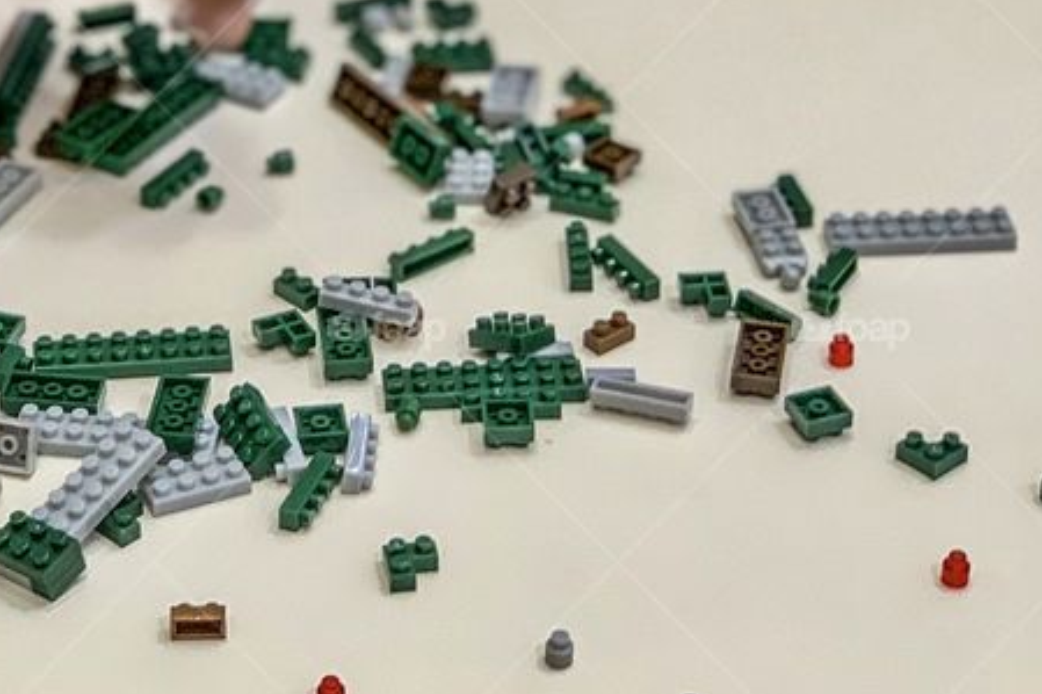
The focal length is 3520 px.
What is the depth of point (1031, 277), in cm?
72.4
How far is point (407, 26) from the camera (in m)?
0.819
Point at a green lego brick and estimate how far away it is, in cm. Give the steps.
Location: (135, 353)
Edges: (33, 356), (230, 351)
Apparent span = sqrt((230 - 33)**2 + (356 - 351)**2) = 197 px
Real span ~ 4.0 cm
Depth = focal length * real span / apparent span = 3520 * 4.0 / 197 = 71.5 cm
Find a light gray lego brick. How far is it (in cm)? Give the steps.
Location: (920, 230)
Edges: (822, 233), (1012, 230)
Apparent span = sqrt((1012 - 822)**2 + (233 - 230)**2) = 190 px
Real span ~ 4.0 cm
Depth = focal length * real span / apparent span = 3520 * 4.0 / 190 = 74.1 cm
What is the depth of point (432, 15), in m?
0.818
